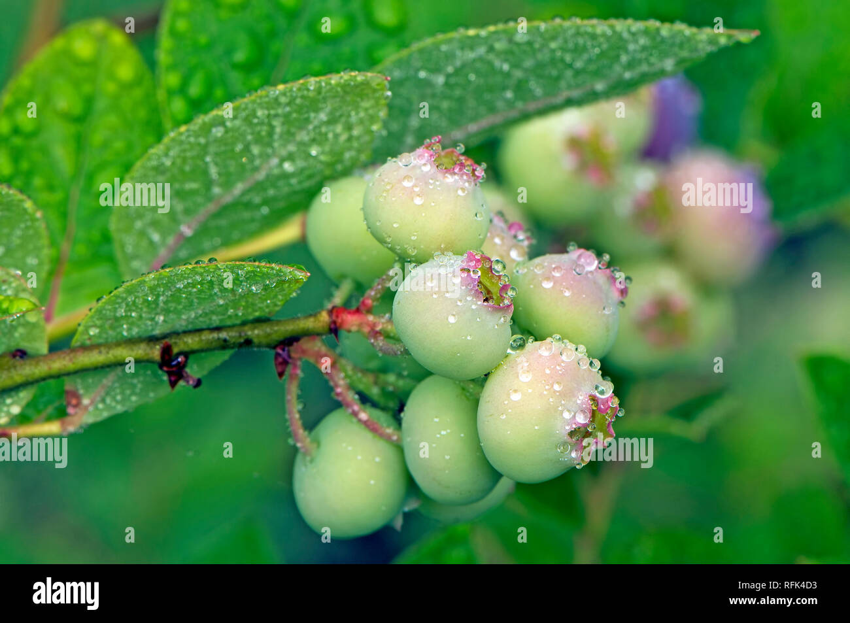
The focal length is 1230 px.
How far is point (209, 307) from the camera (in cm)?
10.1
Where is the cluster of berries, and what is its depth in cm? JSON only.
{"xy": [522, 303], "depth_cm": 10.2}
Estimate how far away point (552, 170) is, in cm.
14.3
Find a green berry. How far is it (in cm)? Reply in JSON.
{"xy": [544, 410], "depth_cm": 9.6}
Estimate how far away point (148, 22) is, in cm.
16.0
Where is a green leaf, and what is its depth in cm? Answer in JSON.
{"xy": [527, 74], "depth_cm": 11.2}
